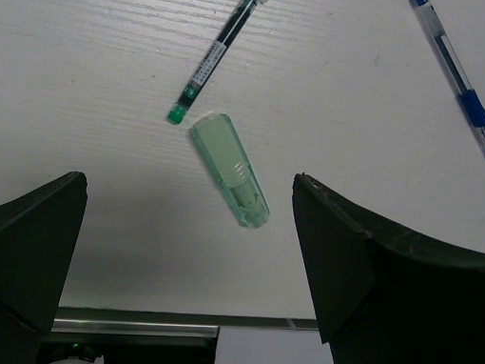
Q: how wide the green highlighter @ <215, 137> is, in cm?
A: around 2.5 cm
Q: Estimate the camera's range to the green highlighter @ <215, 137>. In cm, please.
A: around 24.2 cm
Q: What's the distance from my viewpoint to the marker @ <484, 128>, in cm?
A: around 28.3 cm
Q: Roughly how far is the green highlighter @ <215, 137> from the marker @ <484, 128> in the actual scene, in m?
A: around 0.213 m
